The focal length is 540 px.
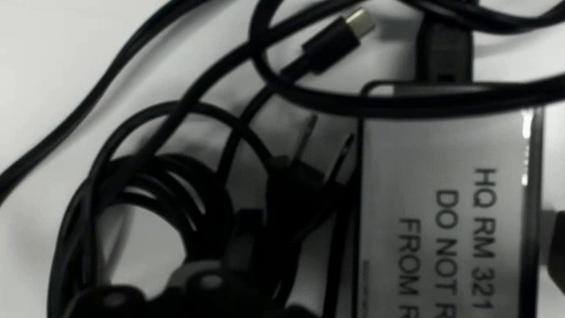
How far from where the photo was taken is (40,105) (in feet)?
0.624

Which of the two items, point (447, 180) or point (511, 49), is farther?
point (511, 49)

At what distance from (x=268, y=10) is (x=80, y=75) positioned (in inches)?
2.78

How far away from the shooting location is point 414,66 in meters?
0.164

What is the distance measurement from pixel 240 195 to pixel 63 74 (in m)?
0.075

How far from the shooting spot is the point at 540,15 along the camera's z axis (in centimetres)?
15.3

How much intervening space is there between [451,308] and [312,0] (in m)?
0.099

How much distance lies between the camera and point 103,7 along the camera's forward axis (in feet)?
0.612

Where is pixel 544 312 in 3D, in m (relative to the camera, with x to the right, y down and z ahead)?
(0.080, 0.047, 0.161)

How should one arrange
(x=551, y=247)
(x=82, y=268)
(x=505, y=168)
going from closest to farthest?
1. (x=505, y=168)
2. (x=551, y=247)
3. (x=82, y=268)

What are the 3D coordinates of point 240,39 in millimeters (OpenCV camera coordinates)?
(-14, -39, 177)

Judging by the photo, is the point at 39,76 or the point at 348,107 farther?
the point at 39,76

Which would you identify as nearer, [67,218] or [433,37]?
[433,37]

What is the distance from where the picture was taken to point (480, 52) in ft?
0.534

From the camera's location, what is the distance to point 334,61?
0.538 ft

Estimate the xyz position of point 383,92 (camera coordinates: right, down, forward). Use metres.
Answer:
(0.026, -0.017, 0.138)

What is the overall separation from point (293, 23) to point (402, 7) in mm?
34

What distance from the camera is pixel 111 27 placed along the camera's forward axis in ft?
0.610

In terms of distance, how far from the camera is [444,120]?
133 mm

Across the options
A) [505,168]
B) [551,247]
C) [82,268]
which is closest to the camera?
[505,168]

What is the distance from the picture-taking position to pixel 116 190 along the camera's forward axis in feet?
0.573

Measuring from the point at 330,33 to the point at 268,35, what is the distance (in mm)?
18

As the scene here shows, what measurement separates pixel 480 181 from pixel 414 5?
0.051 meters
